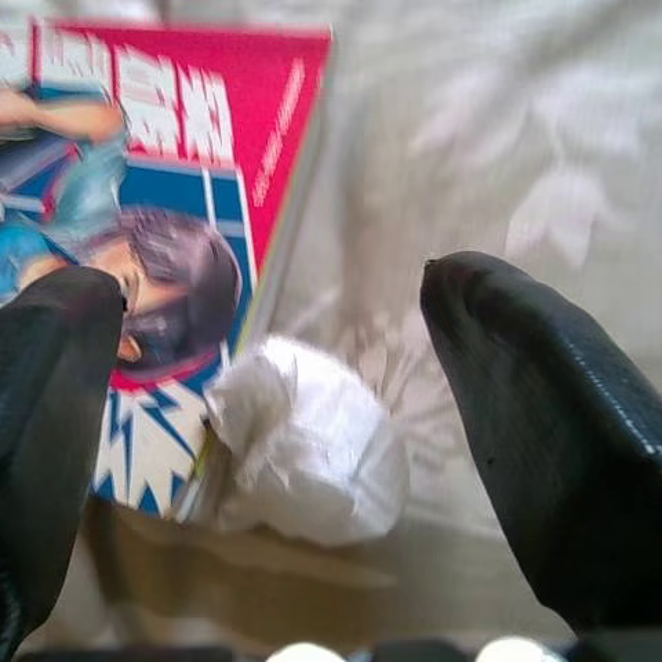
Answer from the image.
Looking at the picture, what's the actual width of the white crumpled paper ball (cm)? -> 4.6cm.
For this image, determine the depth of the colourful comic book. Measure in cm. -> 17.4cm.
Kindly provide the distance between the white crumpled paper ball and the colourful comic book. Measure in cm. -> 11.6cm.
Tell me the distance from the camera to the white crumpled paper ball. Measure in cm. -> 12.0cm.
